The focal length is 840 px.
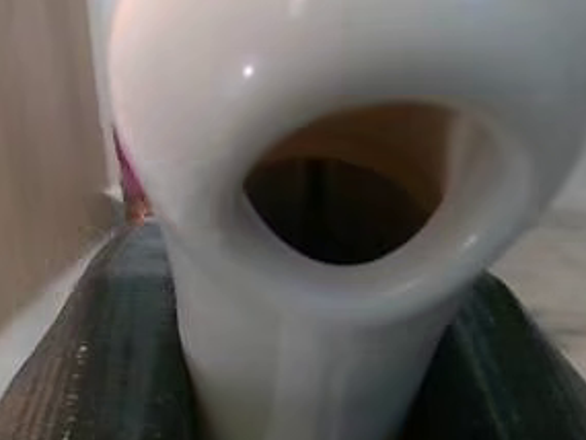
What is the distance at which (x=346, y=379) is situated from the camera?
6.3 centimetres

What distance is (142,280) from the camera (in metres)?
0.074

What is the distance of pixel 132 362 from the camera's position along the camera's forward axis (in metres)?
0.066

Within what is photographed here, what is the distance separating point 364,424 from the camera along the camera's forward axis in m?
0.068

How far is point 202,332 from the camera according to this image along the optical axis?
0.063 m

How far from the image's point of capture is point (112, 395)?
0.063 metres

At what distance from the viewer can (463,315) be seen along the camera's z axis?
73mm

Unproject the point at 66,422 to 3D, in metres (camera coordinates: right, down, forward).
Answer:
(-0.017, 0.015, 0.061)

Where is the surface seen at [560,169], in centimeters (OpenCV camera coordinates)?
(1.9, -0.4, 6.2)

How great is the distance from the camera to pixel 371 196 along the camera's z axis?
0.064 meters

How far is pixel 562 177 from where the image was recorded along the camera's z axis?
62 mm
